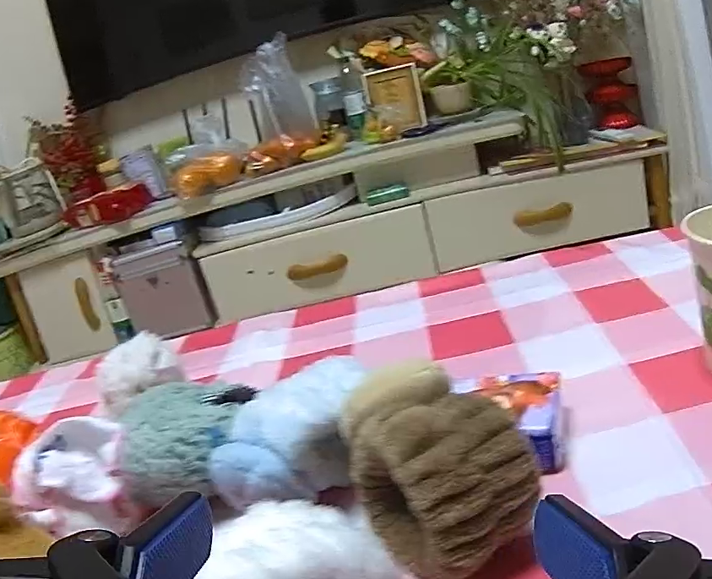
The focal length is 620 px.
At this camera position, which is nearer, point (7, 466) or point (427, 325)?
point (7, 466)

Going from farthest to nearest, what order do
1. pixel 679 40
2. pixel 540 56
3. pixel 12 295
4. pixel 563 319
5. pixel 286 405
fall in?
pixel 12 295
pixel 540 56
pixel 679 40
pixel 563 319
pixel 286 405

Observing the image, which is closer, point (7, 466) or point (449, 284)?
point (7, 466)

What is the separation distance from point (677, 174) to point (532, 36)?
453 mm

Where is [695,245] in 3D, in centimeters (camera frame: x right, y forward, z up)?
(15.2, 25.4, 2.3)

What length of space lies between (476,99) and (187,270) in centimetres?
77.7

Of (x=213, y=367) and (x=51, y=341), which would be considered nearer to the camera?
(x=213, y=367)

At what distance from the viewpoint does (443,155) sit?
1.361 meters

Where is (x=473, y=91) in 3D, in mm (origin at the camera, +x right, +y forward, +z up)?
(270, 1417, 468)

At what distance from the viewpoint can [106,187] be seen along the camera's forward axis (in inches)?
61.87

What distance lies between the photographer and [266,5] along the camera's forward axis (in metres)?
1.453

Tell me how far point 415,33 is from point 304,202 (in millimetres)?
527

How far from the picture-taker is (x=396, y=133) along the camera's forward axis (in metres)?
1.344

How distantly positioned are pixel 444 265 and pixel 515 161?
281 mm

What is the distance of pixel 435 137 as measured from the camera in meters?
1.314

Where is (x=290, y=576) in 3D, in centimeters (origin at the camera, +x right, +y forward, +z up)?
(-2.1, 17.7, -8.6)

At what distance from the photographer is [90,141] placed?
1605 mm

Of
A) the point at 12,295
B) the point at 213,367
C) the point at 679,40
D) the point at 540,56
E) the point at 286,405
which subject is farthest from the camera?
the point at 12,295

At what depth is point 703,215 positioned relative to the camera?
0.289 meters

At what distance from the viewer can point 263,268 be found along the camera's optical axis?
4.641 ft

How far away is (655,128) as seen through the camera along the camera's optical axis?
1433 mm

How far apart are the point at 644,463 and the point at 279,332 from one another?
30.5 centimetres

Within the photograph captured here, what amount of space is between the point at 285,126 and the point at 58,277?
0.686m
